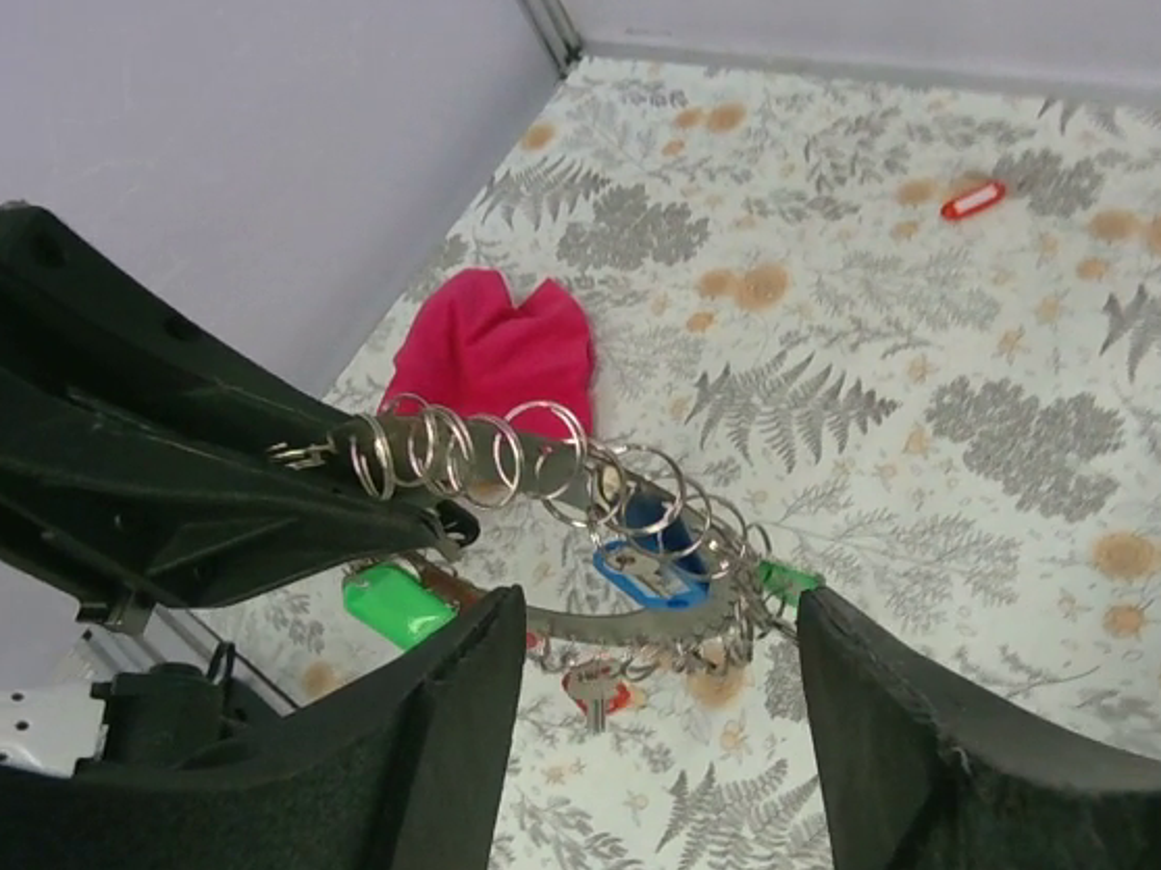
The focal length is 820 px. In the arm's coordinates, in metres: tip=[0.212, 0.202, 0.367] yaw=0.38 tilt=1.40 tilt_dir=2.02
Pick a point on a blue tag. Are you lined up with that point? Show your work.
Blue tag: at (652, 583)
Where the gripper would land, going straight down: (912, 836)
Gap right in the image ≈ -0.027 m
Gap up in the image ≈ 0.031 m
Image right, in the arm's axes = (cos(yaw), sin(yaw)) = (cos(0.38), sin(0.38)) = (0.929, 0.371)
Image up, in the arm's axes = (-sin(yaw), cos(yaw)) = (-0.371, 0.929)
Move = gap right · image right + gap up · image up = -0.027 · (0.929, 0.371) + 0.031 · (-0.371, 0.929) = (-0.037, 0.019) m
Target = tip + move = (0.212, 0.202) + (-0.037, 0.019) = (0.175, 0.221) m
Length of the move = √((-0.037)² + 0.019²) = 0.042 m
Lined up (within 0.02 m)? 0.042 ≥ 0.02, so no
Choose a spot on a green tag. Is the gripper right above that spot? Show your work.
Green tag: at (383, 596)
Where the gripper would land, going straight down: (912, 836)
Gap right in the image ≈ -0.124 m
Gap up in the image ≈ 0.045 m
Image right, in the arm's axes = (cos(yaw), sin(yaw)) = (cos(0.38), sin(0.38)) = (0.929, 0.371)
Image up, in the arm's axes = (-sin(yaw), cos(yaw)) = (-0.371, 0.929)
Move = gap right · image right + gap up · image up = -0.124 · (0.929, 0.371) + 0.045 · (-0.371, 0.929) = (-0.132, -0.004) m
Target = tip + move = (0.212, 0.202) + (-0.132, -0.004) = (0.080, 0.198) m
Length of the move = √((-0.132)² + (-0.004)²) = 0.132 m
Lined up (within 0.02 m)? 0.132 ≥ 0.02, so no
